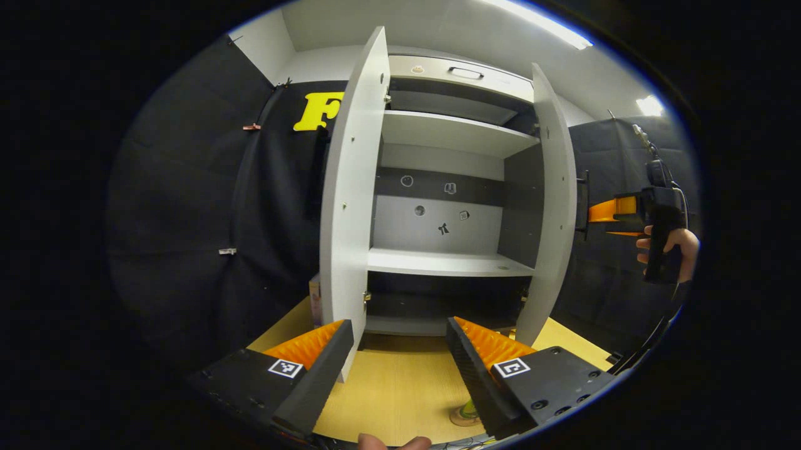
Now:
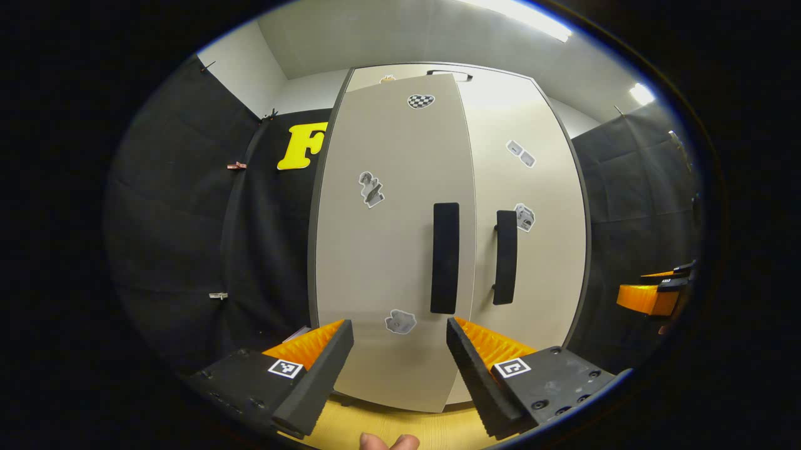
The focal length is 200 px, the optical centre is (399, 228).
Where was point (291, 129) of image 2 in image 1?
[308, 96]
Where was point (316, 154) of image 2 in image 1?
[332, 119]
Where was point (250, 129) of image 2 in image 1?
[265, 95]
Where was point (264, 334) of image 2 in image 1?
[269, 289]
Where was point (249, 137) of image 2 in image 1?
[264, 102]
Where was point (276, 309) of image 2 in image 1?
[284, 263]
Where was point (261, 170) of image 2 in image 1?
[276, 131]
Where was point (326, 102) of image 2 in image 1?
[340, 75]
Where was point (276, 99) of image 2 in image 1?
[287, 68]
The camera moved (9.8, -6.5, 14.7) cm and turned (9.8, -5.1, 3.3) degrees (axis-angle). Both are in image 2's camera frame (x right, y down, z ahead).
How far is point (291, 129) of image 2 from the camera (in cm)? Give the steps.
Match in image 1: (308, 96)
Lens distortion: too large to triangulate
Estimated depth ~ 87.9 cm
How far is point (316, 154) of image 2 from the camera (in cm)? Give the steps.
Match in image 1: (332, 119)
Lens distortion: too large to triangulate
Estimated depth ~ 88.1 cm
